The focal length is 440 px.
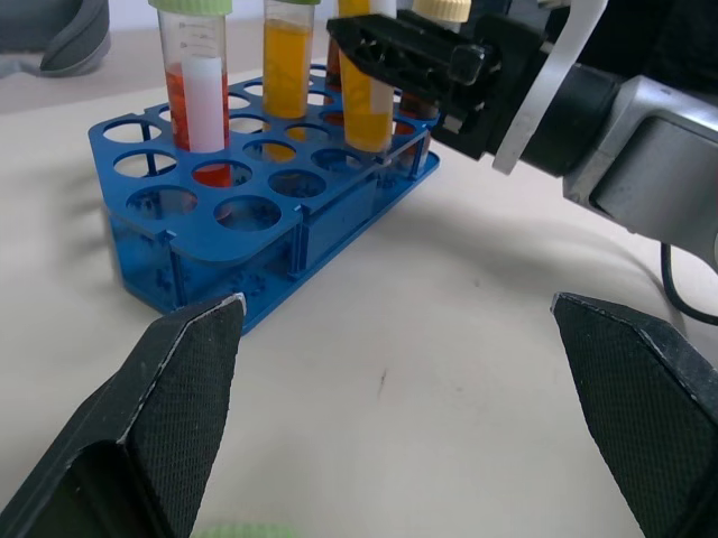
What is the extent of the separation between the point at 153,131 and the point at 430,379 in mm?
221

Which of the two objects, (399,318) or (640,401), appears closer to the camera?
(640,401)

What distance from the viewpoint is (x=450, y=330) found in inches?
8.30

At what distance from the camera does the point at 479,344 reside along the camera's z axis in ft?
0.675

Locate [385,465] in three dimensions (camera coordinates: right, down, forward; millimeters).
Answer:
(9, 68, 153)

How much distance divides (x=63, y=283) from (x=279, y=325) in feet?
0.329

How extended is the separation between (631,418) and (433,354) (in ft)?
0.409

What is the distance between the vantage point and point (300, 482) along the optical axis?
14.3 cm

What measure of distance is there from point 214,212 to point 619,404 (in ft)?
0.529

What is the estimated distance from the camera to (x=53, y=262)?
20.8 centimetres

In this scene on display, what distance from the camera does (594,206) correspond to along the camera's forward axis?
0.208 m

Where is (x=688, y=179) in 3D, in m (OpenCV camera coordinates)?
(0.135, -0.037, 0.180)

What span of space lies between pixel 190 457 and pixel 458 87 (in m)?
0.183

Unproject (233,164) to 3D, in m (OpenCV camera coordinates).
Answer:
(-0.062, -0.053, 0.223)

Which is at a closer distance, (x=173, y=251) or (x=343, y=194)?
(x=173, y=251)

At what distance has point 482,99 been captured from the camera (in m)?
0.200

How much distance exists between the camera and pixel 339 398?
17.3 cm

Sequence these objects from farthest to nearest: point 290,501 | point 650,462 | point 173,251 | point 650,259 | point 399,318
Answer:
point 650,259
point 399,318
point 173,251
point 290,501
point 650,462

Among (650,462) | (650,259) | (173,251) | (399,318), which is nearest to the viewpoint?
(650,462)

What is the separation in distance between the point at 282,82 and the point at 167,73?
0.075 m

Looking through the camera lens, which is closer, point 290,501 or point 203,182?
point 290,501

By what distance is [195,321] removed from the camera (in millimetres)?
76

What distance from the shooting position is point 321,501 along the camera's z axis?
0.457ft
